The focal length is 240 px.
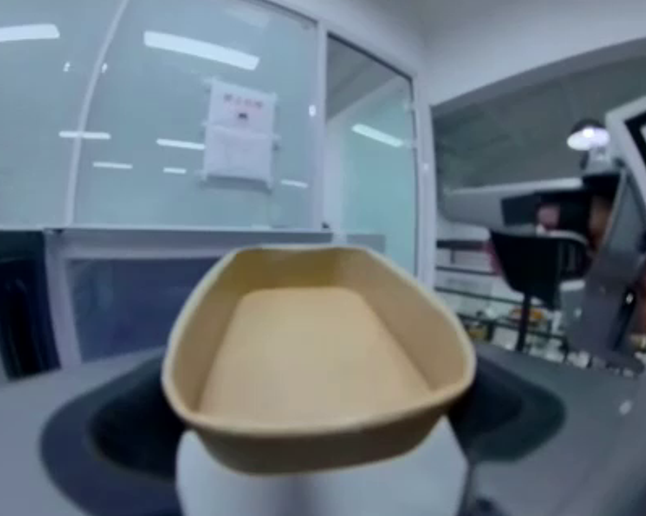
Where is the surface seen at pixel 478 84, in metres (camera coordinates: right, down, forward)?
(1.135, -1.212, 1.327)

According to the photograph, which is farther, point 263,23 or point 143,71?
point 263,23

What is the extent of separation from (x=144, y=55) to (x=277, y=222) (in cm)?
99.5

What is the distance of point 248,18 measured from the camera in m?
0.90

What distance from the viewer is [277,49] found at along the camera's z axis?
101.0 cm

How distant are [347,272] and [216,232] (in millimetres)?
158

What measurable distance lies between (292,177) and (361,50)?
44.69 inches

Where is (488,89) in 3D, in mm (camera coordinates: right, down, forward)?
(1207, -1176, 1320)

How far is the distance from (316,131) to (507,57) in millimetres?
1469

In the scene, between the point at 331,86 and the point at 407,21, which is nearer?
the point at 331,86

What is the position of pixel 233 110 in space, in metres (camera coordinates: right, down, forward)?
(-0.405, -0.662, 0.946)

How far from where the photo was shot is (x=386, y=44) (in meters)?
1.41

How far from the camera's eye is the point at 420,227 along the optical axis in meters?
1.72

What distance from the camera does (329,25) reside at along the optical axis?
114.2 cm

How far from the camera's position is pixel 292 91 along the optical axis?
3.562ft

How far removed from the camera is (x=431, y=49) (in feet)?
5.23

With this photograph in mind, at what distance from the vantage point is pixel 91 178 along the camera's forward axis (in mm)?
695

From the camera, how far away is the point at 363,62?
140.7 centimetres

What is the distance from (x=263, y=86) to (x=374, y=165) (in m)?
0.93

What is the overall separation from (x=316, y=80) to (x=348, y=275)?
1.38 meters

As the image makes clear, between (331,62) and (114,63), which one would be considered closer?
(114,63)

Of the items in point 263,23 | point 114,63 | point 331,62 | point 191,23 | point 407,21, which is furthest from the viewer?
point 407,21

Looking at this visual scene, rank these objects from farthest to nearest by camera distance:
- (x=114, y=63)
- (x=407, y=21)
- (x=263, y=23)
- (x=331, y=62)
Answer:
(x=407, y=21) → (x=331, y=62) → (x=263, y=23) → (x=114, y=63)
